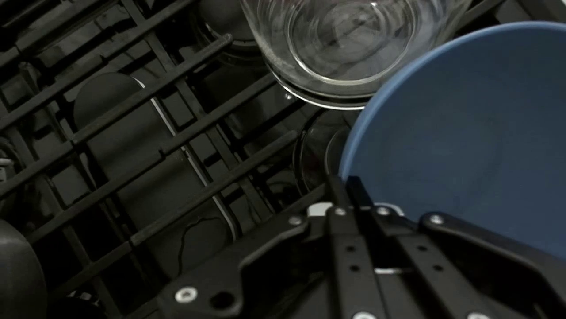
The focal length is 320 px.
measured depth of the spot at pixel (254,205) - 27 centimetres.
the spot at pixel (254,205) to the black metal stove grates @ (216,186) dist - 3 centimetres.
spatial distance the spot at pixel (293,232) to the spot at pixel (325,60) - 17 centimetres.
